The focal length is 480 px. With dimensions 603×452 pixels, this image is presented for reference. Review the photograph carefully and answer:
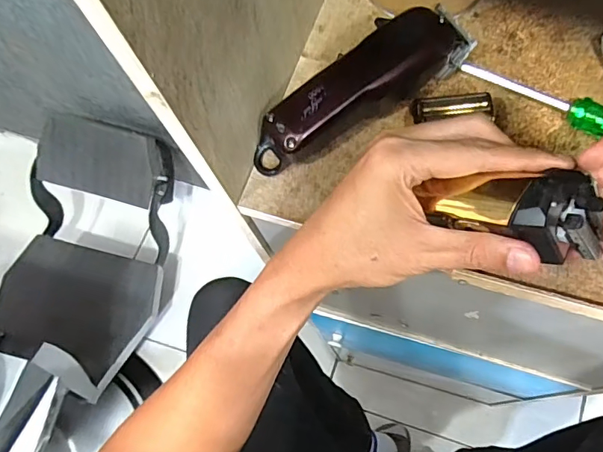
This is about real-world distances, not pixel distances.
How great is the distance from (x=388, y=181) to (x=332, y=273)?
62 millimetres

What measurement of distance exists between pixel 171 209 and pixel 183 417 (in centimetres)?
109.1

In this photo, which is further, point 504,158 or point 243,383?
point 243,383

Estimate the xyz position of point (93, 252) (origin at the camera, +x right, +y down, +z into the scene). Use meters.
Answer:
(-0.466, 0.069, 1.197)

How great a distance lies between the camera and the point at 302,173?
14.02 inches

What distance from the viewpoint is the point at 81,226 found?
142.2cm

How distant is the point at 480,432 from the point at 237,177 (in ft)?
3.296

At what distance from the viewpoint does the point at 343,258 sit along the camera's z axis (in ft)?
0.889

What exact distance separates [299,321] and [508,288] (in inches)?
5.47

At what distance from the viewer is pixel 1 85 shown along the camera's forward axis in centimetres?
127.6

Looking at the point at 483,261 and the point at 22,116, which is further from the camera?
the point at 22,116

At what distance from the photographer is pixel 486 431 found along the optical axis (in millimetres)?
1055

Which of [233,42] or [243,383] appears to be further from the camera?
[243,383]

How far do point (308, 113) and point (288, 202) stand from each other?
6.3 cm

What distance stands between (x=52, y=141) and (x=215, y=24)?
99.5 cm

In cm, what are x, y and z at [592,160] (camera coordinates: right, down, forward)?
(14.7, -3.4, 22.7)

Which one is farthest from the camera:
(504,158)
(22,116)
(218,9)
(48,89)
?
(22,116)

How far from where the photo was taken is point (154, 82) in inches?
9.31

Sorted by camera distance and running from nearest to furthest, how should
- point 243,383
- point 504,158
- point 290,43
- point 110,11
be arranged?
point 110,11
point 504,158
point 243,383
point 290,43

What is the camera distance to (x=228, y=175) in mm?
332

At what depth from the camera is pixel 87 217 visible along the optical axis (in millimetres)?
1434

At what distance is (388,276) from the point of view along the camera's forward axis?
269mm

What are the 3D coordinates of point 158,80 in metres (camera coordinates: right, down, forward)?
(-0.062, -0.064, 0.238)
